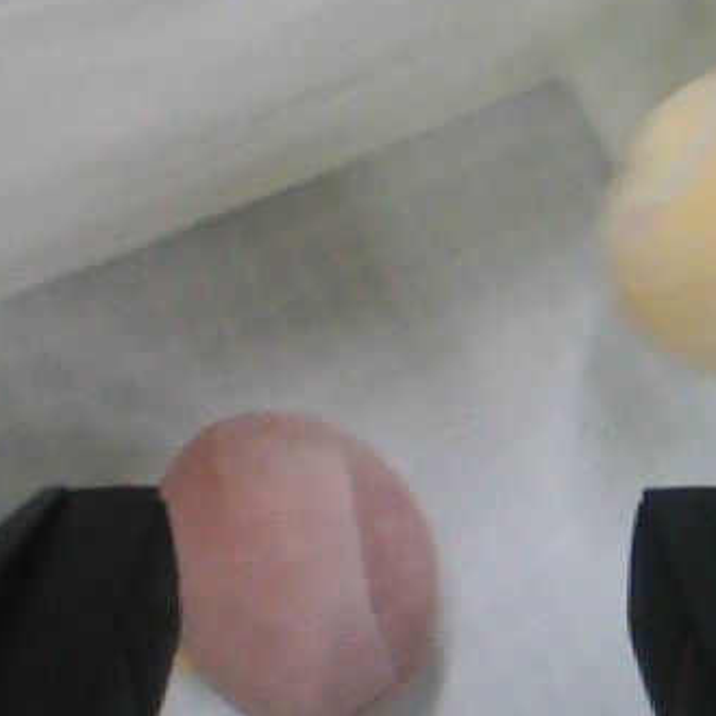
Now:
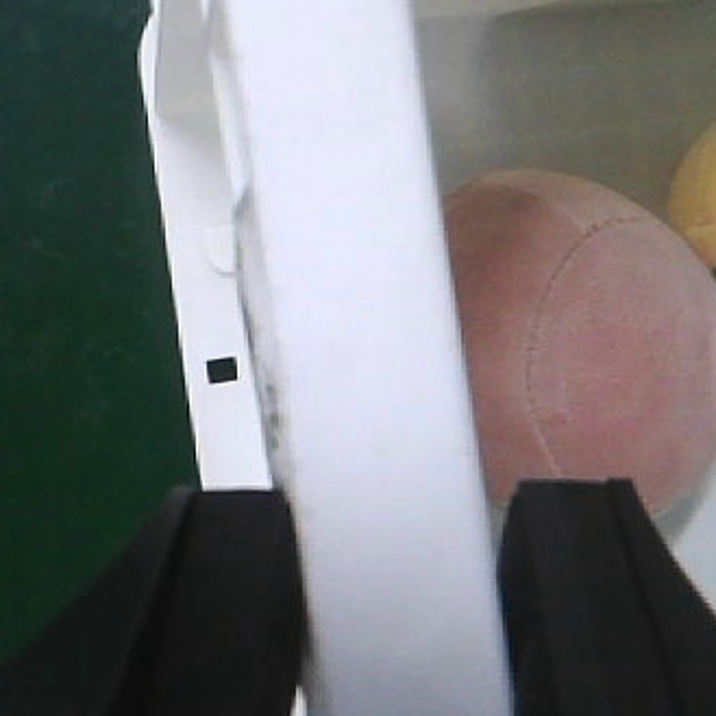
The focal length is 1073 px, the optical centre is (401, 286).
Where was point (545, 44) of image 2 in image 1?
[27, 327]
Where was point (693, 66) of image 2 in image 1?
[173, 300]
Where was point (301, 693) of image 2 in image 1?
on the gripper
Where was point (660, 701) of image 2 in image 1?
on the gripper
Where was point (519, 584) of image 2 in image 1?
on the gripper
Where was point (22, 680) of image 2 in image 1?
on the gripper
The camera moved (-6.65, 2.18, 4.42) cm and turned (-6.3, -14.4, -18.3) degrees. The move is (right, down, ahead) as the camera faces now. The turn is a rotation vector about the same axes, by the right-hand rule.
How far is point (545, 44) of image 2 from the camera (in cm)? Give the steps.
In image 1: (27, 327)
Lens distortion: small
With the camera's turn undone = (27, 327) rotated by (6.3, 14.4, 18.3) degrees = (329, 139)
Shift in x = 329 - 545 = -216 px
Pixels from centre = 329 - 401 = -72 px
Depth = (focal length * move right - pixels from centre * move ahead) / shift = (1073 * (-6.65) - (-72) * 4.42) / (-216) = (-7135.45 - (-318.24)) / (-216) = -6817.21 / (-216) = 31.6 cm
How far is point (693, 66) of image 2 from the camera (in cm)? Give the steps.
In image 1: (173, 300)
Lens distortion: small
With the camera's turn undone = (173, 300) rotated by (6.3, 14.4, 18.3) degrees = (467, 155)
Shift in x = 467 - 693 = -226 px
Pixels from centre = 467 - 401 = 66 px
Depth = (focal length * move right - pixels from centre * move ahead) / shift = (1073 * (-6.65) - 66 * 4.42) / (-226) = (-7135.45 - 291.72) / (-226) = -7427.17 / (-226) = 32.9 cm
